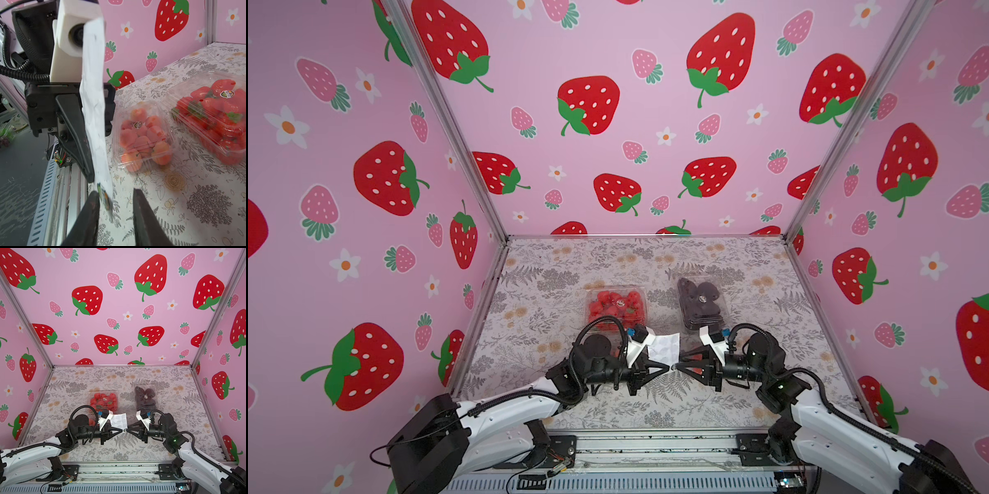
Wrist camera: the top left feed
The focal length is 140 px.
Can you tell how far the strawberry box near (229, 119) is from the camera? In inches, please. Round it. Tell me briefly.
It's roughly 10 inches from the lens.
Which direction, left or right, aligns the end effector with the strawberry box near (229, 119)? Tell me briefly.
The strawberry box near (229, 119)? right.
